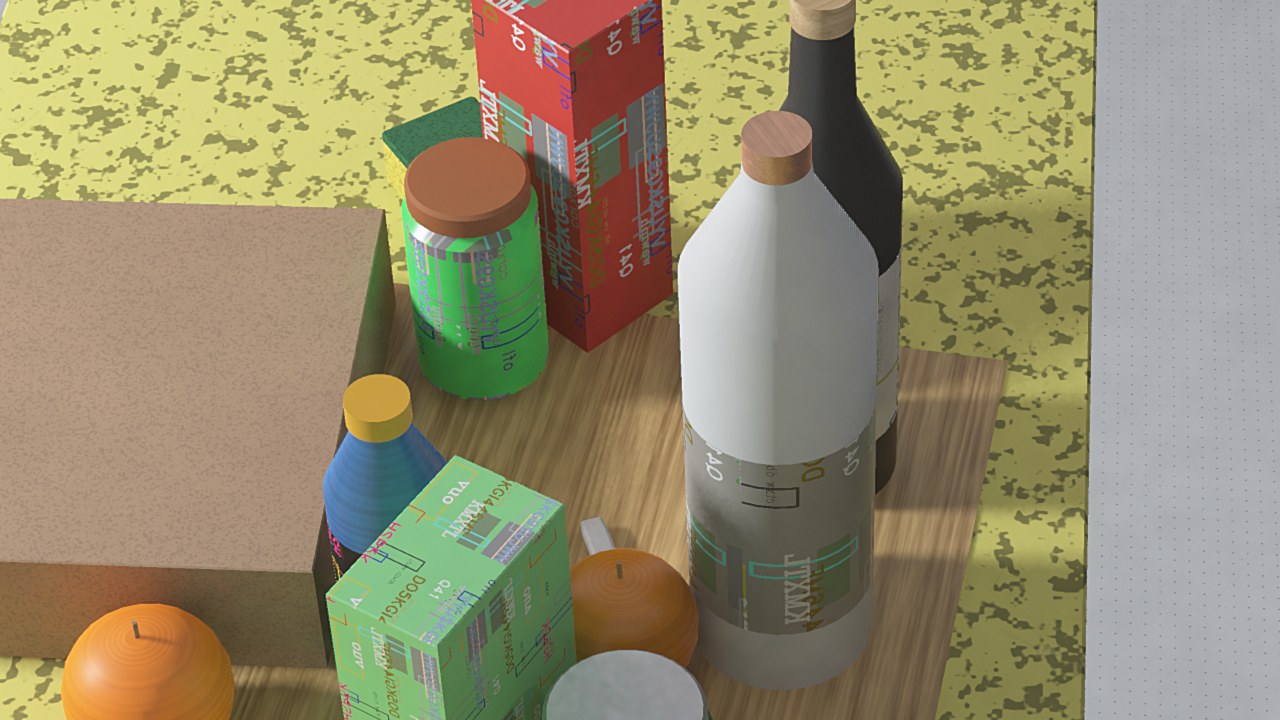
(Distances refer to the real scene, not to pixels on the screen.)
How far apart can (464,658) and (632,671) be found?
3.43 inches

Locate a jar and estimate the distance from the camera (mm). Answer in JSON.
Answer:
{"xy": [475, 268], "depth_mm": 1706}

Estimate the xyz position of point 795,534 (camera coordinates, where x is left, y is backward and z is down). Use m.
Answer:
(-0.071, -1.557, 0.079)

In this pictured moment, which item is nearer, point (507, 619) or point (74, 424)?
point (507, 619)

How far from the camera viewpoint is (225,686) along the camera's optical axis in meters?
1.59

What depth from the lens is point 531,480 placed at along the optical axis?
1.74 metres

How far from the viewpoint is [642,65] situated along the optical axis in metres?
1.71

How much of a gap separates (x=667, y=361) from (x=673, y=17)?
28.7cm

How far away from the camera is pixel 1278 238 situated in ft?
10.34

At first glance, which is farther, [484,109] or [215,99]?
[215,99]

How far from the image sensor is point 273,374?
5.570 ft

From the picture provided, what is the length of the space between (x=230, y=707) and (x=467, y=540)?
17.8 centimetres

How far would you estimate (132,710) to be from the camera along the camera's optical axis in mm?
1560

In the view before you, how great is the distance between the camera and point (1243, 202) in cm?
318.8

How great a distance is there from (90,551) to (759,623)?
31.7cm

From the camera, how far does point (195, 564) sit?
1609mm

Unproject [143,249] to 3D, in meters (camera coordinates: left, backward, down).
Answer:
(0.256, -1.767, -0.057)

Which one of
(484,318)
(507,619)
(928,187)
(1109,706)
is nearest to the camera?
(507,619)
